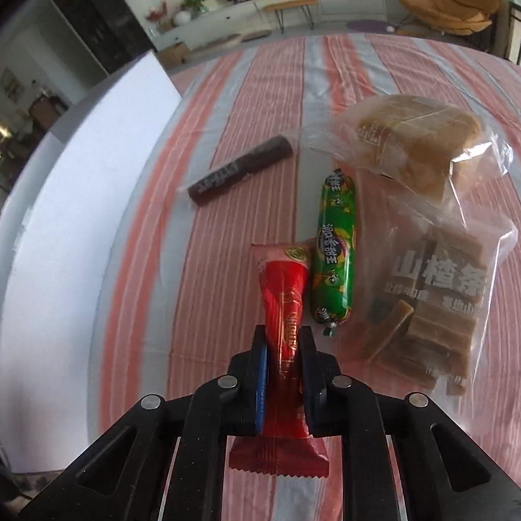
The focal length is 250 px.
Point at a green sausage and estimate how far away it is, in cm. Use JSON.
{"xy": [333, 252], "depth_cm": 12.5}
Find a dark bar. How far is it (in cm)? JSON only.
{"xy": [238, 171], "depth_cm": 17.7}
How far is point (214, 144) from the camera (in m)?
0.215
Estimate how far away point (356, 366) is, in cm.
12.1
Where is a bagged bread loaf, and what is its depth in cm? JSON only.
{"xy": [412, 134], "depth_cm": 10.2}
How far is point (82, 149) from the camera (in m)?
0.161
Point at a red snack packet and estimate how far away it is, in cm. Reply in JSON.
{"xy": [285, 284], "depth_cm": 11.3}
